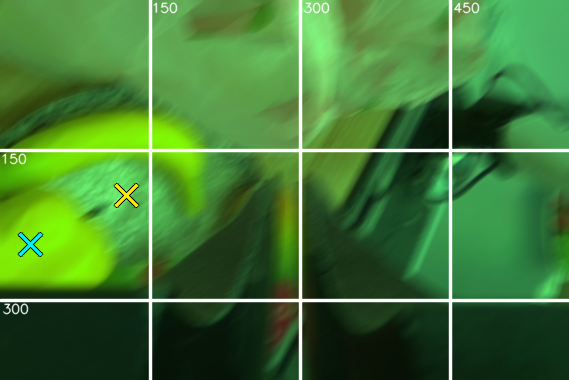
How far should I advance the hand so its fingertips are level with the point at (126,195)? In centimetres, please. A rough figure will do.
~13 centimetres.
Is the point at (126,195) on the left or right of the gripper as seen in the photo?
Left.
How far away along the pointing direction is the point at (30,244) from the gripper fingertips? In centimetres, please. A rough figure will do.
~5 centimetres.
